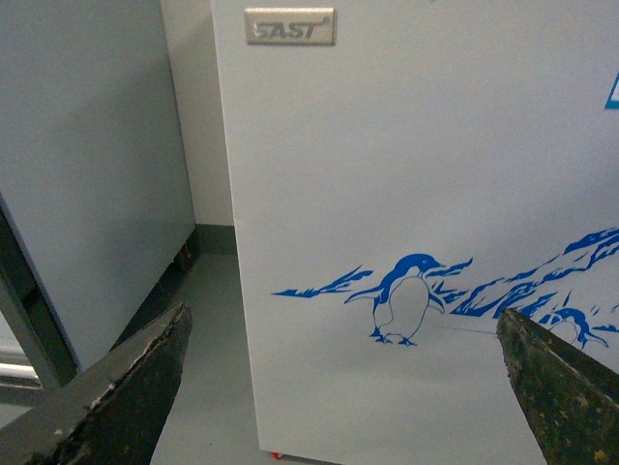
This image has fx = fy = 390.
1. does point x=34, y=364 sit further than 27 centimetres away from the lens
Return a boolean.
true
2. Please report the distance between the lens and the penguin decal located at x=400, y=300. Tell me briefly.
The penguin decal located at x=400, y=300 sits about 41.2 centimetres away.
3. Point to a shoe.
I can't find the shoe in this picture.
